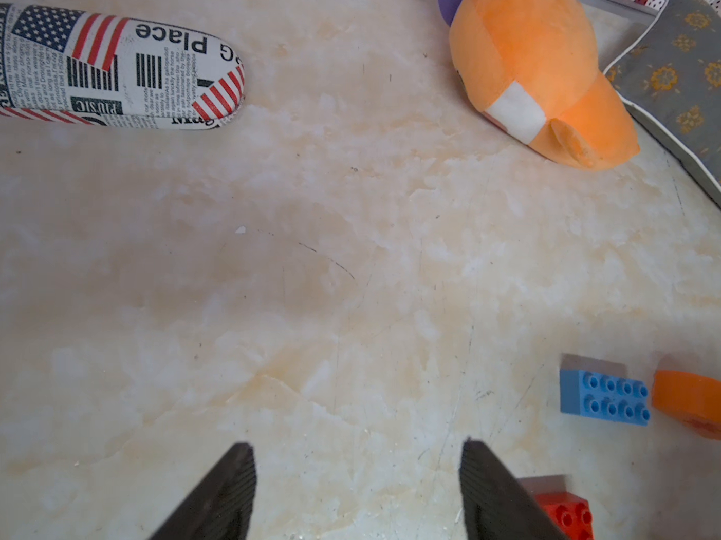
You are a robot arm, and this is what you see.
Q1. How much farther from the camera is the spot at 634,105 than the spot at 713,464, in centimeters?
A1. 5.7 centimeters.

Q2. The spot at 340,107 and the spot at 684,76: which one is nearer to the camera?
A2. The spot at 340,107.

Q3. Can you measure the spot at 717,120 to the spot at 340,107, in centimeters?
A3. 37.9 centimeters.

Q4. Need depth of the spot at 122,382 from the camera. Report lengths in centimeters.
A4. 20.4 centimeters.

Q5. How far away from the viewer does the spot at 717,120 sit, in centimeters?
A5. 34.8 centimeters.

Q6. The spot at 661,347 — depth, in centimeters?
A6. 32.1 centimeters.

